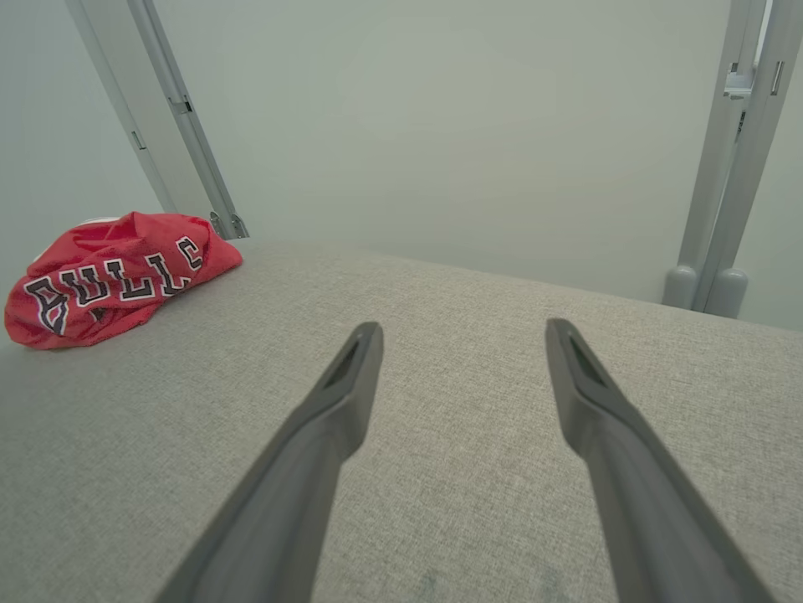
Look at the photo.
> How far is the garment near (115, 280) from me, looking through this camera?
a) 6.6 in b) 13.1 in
b) 13.1 in
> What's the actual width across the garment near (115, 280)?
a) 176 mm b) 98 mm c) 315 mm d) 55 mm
b) 98 mm
